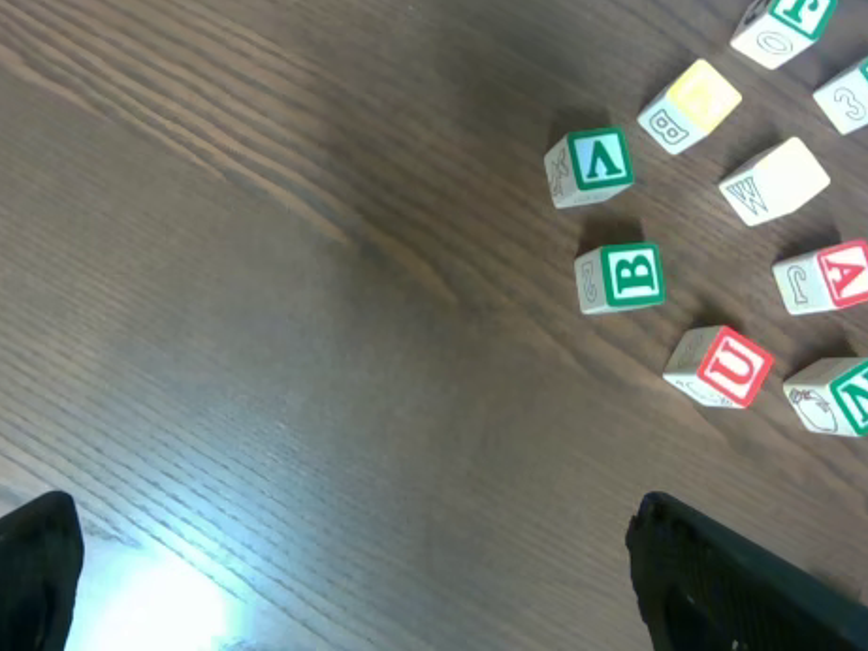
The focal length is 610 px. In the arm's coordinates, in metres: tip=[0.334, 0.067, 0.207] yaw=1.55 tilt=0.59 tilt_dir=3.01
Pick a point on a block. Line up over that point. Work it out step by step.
Block: at (699, 98)
Spot straight below the gripper: (314, 436)
Offset right in the image ≈ 0.189 m
Offset up in the image ≈ 0.171 m
Image right, in the arm's axes = (cos(yaw), sin(yaw)) = (cos(1.55), sin(1.55)) = (0.021, 1.000)
Image up, in the arm's axes = (-sin(yaw), cos(yaw)) = (-1.000, 0.021)
Move = offset right × image right + offset up × image up = 0.189 × (0.021, 1.000) + 0.171 × (-1.000, 0.021) = (-0.167, 0.193) m
Goal = tip + move = (0.334, 0.067) + (-0.167, 0.193) = (0.167, 0.260) m
Distance to move = √((-0.167)² + 0.193²) = 0.255 m
Lined up already (within 0.02 m)? 0.255 ≥ 0.02, so no
